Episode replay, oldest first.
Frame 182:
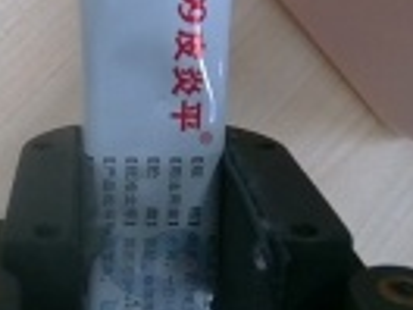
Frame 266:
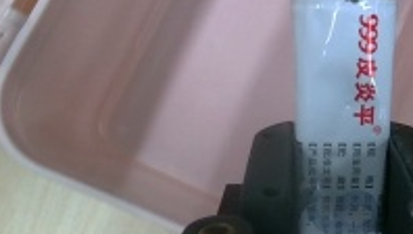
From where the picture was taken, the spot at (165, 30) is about 29cm away.
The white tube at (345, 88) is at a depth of 9cm.
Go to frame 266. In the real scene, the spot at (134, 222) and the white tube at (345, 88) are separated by 22cm, point to point.
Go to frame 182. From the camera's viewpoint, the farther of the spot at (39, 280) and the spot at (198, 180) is the spot at (198, 180).
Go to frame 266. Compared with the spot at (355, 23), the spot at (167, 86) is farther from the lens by 21cm.
